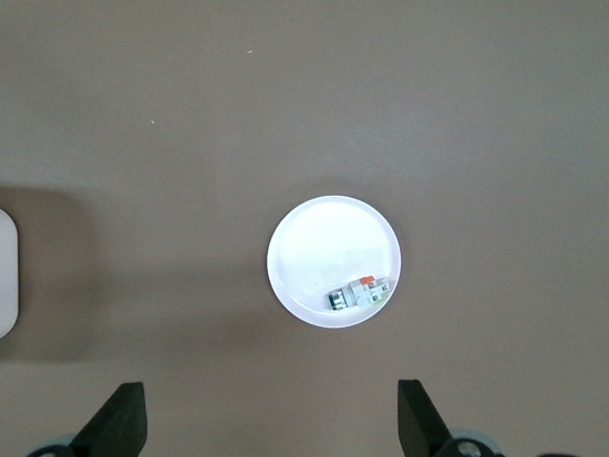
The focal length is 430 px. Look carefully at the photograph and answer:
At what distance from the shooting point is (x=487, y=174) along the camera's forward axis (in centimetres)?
59.9

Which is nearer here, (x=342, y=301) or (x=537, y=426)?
(x=342, y=301)

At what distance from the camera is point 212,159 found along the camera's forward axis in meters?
0.602

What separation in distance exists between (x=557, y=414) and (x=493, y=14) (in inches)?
22.70

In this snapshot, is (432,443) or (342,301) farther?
(342,301)

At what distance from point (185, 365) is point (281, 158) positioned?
0.332 m

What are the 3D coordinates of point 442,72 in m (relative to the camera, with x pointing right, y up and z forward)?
(0.189, 0.215, 0.591)

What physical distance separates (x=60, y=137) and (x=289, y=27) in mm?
358

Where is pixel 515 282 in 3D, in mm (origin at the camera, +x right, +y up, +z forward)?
(300, -78, 609)

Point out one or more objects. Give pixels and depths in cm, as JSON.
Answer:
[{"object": "pale pink plate", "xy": [320, 242], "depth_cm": 60.3}]

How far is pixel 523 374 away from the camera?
618 millimetres

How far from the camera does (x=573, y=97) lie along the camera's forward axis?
0.591 metres

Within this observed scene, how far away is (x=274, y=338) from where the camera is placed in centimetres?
61.8

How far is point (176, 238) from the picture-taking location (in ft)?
2.002

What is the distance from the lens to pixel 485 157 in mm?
598

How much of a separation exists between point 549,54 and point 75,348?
791 mm

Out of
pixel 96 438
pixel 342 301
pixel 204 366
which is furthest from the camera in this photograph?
pixel 204 366

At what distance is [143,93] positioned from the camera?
1.957 feet
